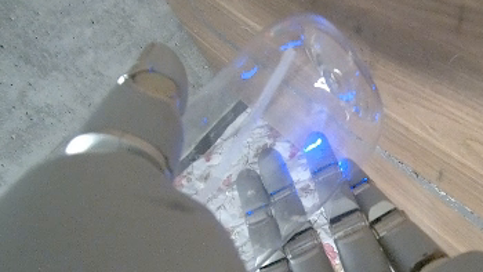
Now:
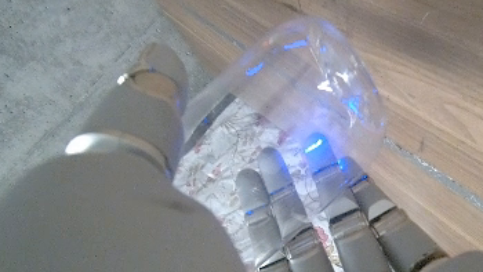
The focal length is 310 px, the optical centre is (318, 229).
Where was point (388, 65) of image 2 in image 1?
[411, 98]
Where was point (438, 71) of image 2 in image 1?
[463, 108]
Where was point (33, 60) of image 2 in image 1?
[56, 69]
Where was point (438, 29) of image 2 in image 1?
[466, 71]
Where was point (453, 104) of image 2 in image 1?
[476, 141]
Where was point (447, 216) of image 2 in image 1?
[462, 244]
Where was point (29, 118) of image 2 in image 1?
[48, 125]
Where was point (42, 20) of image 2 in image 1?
[66, 31]
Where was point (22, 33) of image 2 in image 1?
[47, 44]
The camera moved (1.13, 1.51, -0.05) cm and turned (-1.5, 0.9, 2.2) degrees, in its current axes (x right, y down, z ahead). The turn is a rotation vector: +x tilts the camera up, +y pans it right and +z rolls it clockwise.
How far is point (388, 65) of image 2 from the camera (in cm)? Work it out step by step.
In image 1: (411, 98)
Lens distortion: small, but non-square pixels can throw off triangulation
Depth by eye ≈ 25.9 cm
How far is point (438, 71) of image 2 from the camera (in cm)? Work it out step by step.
In image 1: (463, 108)
Lens distortion: small, but non-square pixels can throw off triangulation
Depth by eye ≈ 22.1 cm
